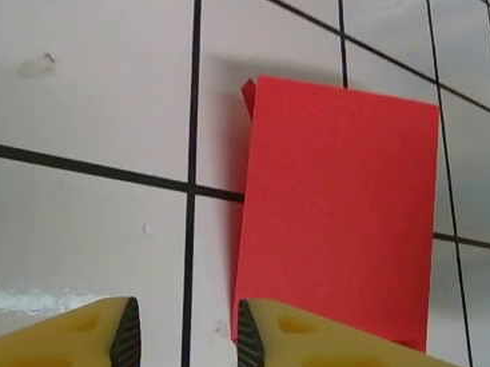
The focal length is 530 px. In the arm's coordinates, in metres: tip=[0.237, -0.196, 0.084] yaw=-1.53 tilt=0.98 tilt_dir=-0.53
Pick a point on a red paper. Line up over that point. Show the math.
Red paper: at (337, 230)
Where the gripper would land: (20, 312)
Offset right in the picture ≈ 0.112 m
Offset up in the picture ≈ 0.029 m
Picture right, in the arm's axes = (cos(yaw), sin(yaw)) = (cos(-1.53), sin(-1.53)) = (0.041, -0.999)
Picture up, in the arm's axes = (-sin(yaw), cos(yaw)) = (0.999, 0.041)
Move = offset right × picture right + offset up × picture up = 0.112 × (0.041, -0.999) + 0.029 × (0.999, 0.041) = (0.034, -0.111) m
Goal = tip + move = (0.237, -0.196) + (0.034, -0.111) = (0.271, -0.307) m
Distance to move = √(0.034² + (-0.111)²) = 0.116 m
Lined up before moving (within 0.02 m)? 0.116 ≥ 0.02, so no
